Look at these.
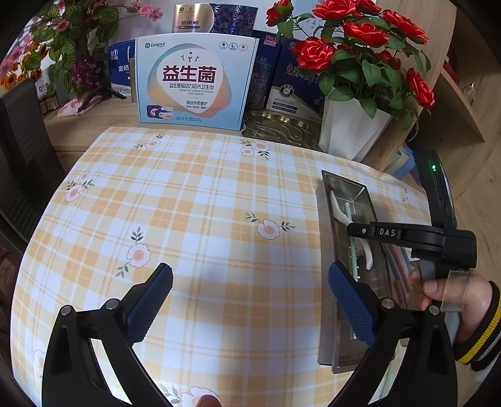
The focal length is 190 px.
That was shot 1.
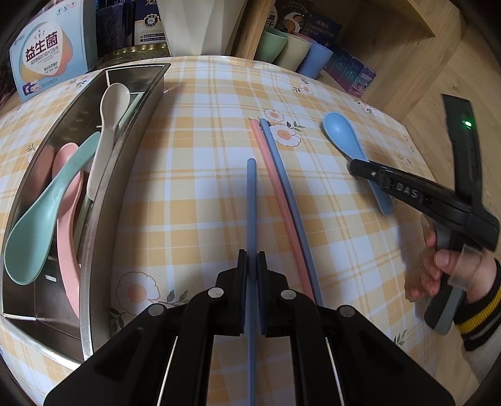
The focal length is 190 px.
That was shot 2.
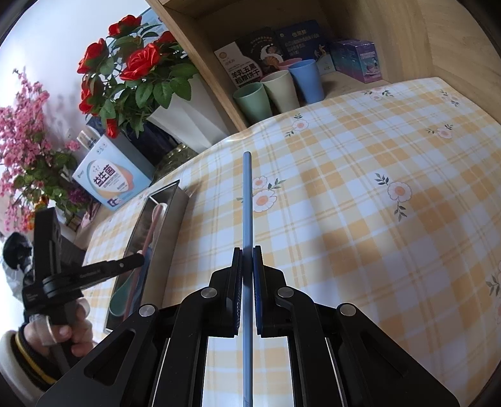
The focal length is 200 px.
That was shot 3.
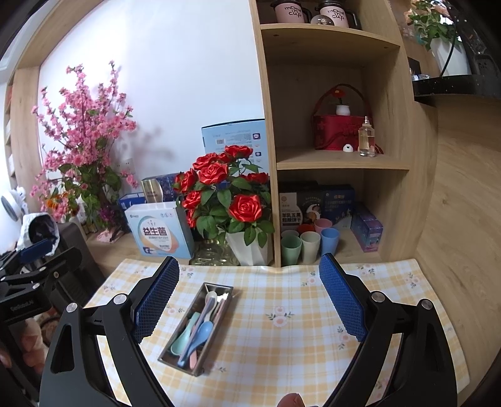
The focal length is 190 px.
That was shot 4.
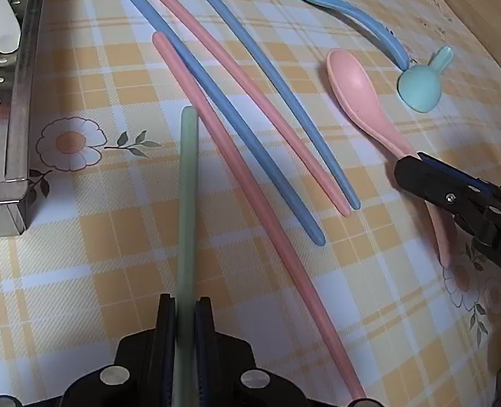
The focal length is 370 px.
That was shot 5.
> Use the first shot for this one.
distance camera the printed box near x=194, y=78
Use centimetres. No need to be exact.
34
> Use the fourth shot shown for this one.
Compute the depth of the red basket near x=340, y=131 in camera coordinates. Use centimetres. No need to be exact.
58
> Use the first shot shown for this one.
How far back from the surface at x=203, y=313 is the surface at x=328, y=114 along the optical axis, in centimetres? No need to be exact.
20
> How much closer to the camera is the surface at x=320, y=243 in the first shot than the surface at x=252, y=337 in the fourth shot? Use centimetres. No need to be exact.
14
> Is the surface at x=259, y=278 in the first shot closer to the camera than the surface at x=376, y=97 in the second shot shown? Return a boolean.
True
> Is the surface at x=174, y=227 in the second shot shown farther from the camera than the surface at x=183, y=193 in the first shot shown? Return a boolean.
False
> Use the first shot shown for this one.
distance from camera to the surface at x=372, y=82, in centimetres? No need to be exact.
19
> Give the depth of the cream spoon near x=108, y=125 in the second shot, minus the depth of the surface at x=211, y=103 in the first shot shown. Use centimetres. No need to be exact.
-26
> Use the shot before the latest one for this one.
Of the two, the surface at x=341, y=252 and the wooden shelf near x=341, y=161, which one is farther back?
surface at x=341, y=252
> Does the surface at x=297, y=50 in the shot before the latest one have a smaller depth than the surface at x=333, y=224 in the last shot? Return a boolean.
False
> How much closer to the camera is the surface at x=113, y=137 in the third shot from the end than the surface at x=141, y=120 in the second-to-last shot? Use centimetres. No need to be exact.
47
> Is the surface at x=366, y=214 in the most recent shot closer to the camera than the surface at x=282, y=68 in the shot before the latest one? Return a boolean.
True
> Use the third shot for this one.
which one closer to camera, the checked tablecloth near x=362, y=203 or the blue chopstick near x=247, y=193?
blue chopstick
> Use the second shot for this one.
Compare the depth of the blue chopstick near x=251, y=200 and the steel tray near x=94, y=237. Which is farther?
blue chopstick
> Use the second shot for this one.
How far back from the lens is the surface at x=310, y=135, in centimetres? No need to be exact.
22
